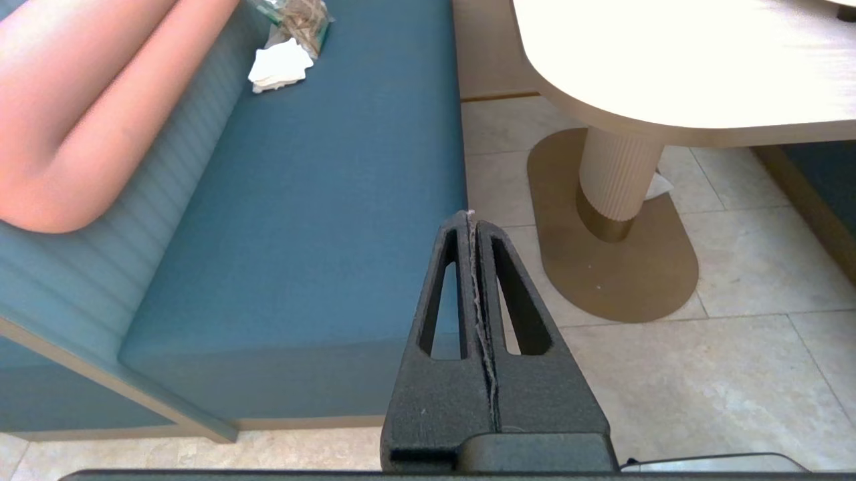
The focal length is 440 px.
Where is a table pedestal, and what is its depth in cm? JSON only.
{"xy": [619, 261], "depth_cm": 115.4}
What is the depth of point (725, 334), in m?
1.01
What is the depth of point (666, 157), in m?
1.38
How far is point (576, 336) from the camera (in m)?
1.04
